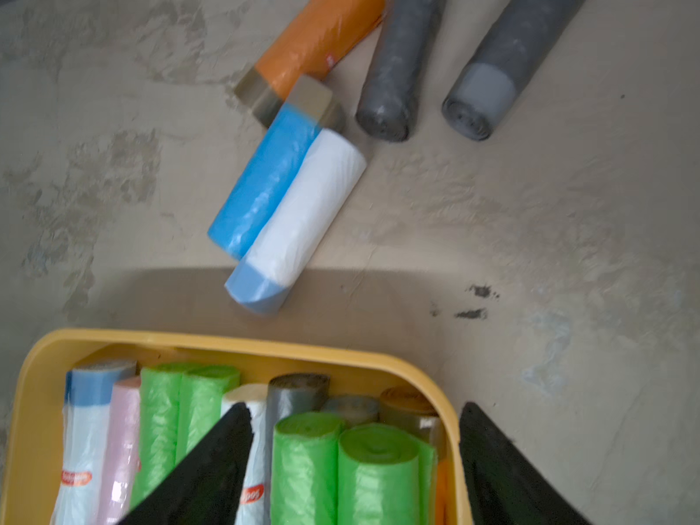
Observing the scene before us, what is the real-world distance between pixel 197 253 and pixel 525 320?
0.31 m

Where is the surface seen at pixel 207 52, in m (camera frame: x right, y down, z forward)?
(-0.159, -0.218, 0.328)

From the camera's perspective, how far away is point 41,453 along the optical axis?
0.849 feet

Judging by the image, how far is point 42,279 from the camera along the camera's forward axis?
0.36 metres

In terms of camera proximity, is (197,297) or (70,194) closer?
(197,297)

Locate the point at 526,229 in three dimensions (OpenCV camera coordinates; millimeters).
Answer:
(138, -24, 229)

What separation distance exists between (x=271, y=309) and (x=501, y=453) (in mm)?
204

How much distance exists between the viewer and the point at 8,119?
40.7cm

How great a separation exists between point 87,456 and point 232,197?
0.25 m

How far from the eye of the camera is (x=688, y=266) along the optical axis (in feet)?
0.66

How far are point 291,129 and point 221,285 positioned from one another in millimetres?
155

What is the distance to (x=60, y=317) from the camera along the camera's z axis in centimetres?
34.5

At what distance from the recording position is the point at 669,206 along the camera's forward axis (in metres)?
0.21

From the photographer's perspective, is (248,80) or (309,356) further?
(248,80)

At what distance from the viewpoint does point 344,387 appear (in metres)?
0.25

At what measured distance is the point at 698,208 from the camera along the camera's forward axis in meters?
0.20

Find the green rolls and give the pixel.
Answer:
(376,472)

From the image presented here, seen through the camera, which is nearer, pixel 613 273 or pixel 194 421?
pixel 613 273
